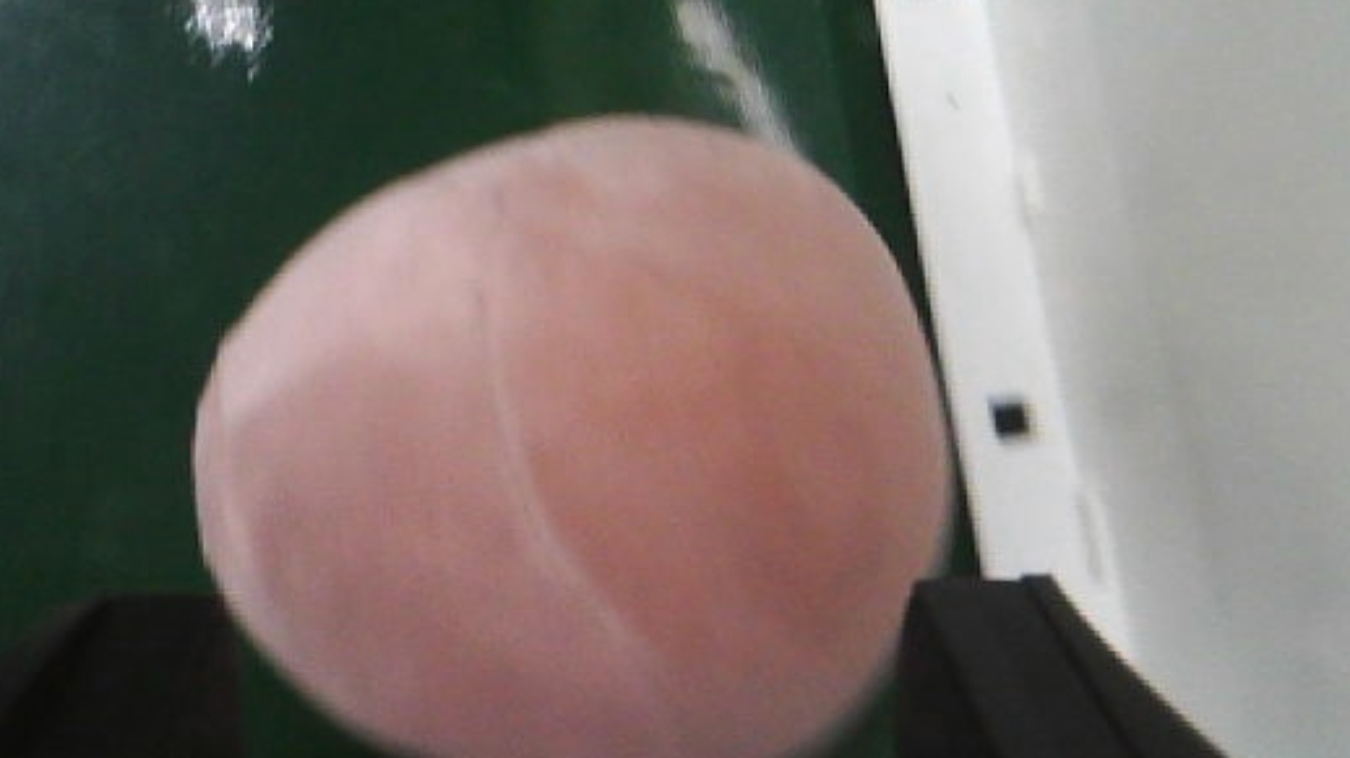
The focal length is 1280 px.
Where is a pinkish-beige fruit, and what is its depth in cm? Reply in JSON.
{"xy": [569, 464], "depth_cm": 14.6}
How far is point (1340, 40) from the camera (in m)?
0.153
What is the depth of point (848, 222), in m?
0.179
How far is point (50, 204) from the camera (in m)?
0.213
